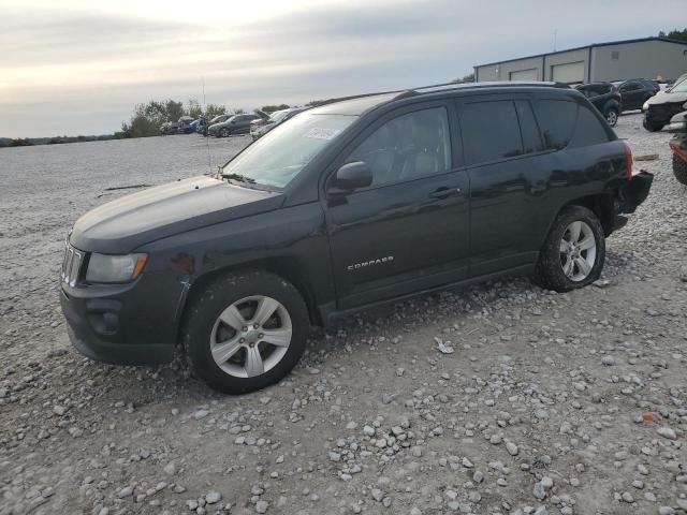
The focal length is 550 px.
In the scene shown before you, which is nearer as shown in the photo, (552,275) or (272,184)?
(272,184)

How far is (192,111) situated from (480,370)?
5760 cm

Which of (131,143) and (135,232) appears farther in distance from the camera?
(131,143)

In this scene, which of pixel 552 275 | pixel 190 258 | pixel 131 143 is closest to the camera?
pixel 190 258

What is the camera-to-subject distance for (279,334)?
3715 mm

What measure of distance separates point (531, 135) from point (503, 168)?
50 centimetres

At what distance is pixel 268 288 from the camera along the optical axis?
3596mm

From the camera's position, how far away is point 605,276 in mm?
5363

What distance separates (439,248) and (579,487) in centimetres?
201

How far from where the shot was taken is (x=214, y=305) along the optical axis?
3449 mm

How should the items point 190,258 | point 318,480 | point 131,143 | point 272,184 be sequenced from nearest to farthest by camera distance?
1. point 318,480
2. point 190,258
3. point 272,184
4. point 131,143

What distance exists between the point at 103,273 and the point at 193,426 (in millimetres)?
1103

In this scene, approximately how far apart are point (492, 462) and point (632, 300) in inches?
104

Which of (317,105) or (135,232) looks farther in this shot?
(317,105)

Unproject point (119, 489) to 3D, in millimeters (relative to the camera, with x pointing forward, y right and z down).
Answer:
(2887, -1174, 1219)

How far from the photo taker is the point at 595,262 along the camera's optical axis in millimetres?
5105

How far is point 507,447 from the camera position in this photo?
9.85ft

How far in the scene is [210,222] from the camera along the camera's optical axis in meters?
3.51

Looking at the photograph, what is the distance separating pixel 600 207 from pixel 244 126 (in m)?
32.8

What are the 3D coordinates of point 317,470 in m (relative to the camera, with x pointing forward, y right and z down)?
(2.95, -0.14, 1.14)

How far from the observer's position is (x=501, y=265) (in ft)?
15.3

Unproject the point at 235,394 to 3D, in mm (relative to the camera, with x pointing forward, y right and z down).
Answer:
(3670, -719, 913)

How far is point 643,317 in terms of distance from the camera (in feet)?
14.7
